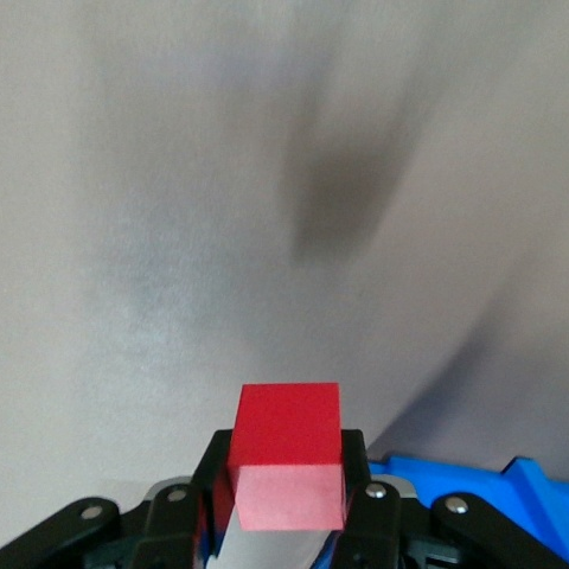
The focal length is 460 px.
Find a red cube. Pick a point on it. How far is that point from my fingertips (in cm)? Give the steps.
Where the fingertips would meet: pixel (287, 453), depth ~ 16.4 cm
Red cube: pixel (285, 456), depth ~ 13.9 cm
Ahead = object depth - fingertip depth = 13.9 - 16.4 = -2.5 cm
Right of the fingertips ~ 0.1 cm
Down from the fingertips ~ -0.8 cm
Straight-line distance = sqrt(ahead**2 + right**2 + down**2) = sqrt((-2.5)**2 + 0.1**2 + (-0.8)**2) = 2.6 cm
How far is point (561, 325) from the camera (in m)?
0.270
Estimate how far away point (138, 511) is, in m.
0.117
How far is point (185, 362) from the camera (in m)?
0.252
